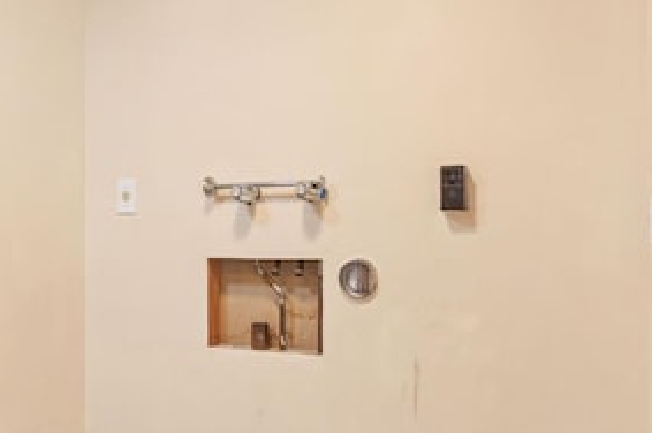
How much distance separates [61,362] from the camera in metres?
2.43

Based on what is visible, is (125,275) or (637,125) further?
(125,275)

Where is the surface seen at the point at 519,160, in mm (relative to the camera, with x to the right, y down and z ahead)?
(513, -152, 2168)

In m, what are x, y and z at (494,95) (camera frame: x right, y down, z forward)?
(0.45, -0.33, 2.19)

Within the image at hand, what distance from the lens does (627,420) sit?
6.81 feet

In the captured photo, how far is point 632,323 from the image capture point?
2.07 m

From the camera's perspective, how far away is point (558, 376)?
6.97ft

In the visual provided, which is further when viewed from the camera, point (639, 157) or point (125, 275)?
point (125, 275)

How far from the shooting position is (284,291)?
245 cm

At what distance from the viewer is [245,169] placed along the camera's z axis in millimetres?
2405

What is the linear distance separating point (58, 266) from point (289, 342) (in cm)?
81

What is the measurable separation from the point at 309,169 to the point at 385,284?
1.37 feet

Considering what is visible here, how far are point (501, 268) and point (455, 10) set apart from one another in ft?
2.41

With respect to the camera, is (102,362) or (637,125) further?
(102,362)

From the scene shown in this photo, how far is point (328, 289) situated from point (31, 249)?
0.94 metres

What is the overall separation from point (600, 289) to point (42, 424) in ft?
5.60

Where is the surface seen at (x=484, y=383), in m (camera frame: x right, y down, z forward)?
(0.43, 0.46, 2.17)

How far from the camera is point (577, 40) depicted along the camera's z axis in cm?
213

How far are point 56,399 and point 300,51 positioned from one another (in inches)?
54.3

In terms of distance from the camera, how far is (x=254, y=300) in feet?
8.16

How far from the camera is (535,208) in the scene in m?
2.15
